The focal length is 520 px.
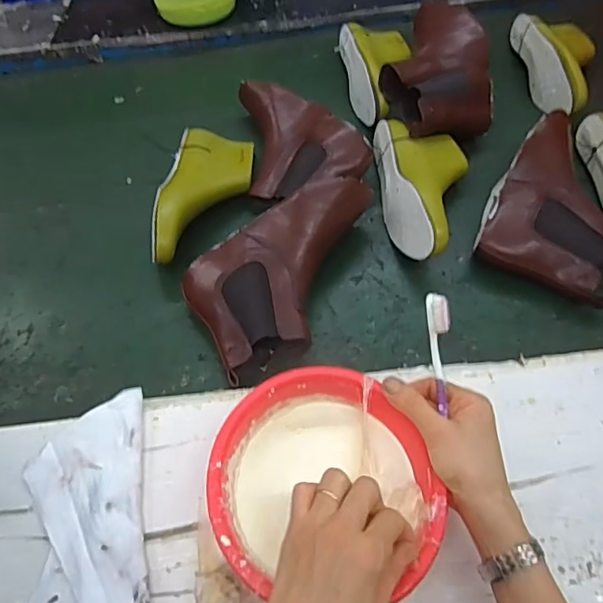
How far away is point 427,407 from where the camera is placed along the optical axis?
0.450 metres

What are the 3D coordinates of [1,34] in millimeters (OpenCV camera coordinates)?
(-620, -554, 1007)

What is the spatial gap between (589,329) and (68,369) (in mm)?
620

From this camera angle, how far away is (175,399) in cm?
55.6

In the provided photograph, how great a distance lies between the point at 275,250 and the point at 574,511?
0.396 metres

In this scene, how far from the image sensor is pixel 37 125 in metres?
0.879

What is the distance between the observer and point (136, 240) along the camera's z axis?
71.8 cm

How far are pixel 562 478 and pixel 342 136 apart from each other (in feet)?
1.564

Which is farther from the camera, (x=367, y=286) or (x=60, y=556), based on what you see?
(x=367, y=286)

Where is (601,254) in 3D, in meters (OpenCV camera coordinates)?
(0.361, -0.059, 0.638)

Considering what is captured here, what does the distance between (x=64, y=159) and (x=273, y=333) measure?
1.705ft

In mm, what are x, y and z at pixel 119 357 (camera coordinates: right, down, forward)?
(-223, 67, 626)

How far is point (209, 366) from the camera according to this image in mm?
613

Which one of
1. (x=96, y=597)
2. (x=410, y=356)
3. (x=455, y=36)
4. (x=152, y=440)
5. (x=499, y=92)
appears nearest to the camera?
(x=96, y=597)

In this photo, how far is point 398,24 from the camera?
96.8 cm

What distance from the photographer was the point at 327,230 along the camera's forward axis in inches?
25.14

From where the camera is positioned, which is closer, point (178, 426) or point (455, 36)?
point (178, 426)

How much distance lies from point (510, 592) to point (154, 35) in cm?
103.2

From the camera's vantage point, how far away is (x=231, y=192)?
71.1 cm

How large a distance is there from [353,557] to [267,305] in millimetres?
299

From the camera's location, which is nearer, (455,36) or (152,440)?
(152,440)

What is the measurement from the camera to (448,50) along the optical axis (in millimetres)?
783

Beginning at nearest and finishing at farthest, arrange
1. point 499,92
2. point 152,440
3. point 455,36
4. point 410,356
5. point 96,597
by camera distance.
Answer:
point 96,597 < point 152,440 < point 410,356 < point 455,36 < point 499,92
